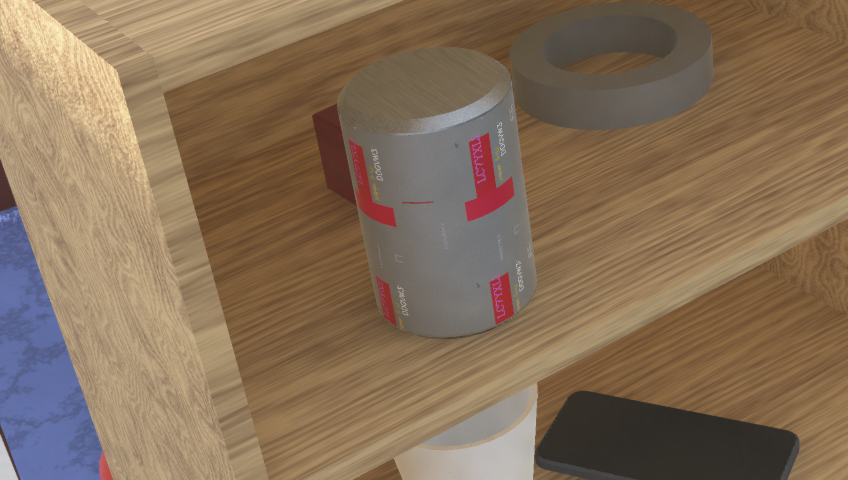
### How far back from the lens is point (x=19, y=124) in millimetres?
638mm

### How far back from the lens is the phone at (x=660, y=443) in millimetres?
817mm

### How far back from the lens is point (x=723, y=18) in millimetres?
858mm

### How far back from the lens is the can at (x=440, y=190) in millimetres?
580mm

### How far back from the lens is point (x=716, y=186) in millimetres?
699mm

